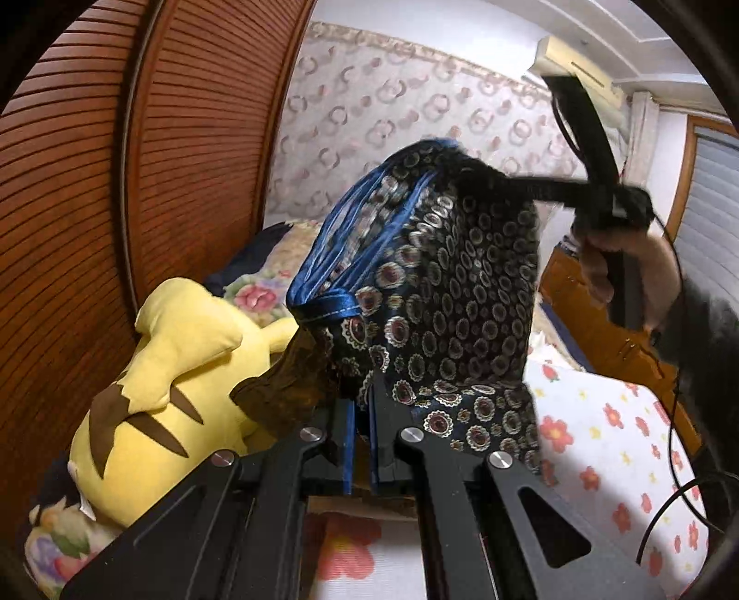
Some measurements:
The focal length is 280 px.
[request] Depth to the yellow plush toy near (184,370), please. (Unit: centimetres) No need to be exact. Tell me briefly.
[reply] 26cm from the camera.
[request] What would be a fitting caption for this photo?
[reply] A gripper lifts a dark patterned cloth item above a bed.
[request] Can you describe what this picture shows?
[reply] In a room with wooden slatted doors and patterned wallpaper, a hand-held black gripper raises a dark patterned fabric item with blue trim beside a yellow plush toy, while another gripper's jaws are visible in the foreground.
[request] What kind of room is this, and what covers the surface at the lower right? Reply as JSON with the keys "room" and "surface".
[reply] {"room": "bedroom", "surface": "white fabric with a red flower print"}
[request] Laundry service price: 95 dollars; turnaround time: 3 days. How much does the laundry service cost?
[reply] The laundry service costs 95 dollars.
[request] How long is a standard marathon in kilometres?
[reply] A standard marathon is about 42.2 kilometres long.
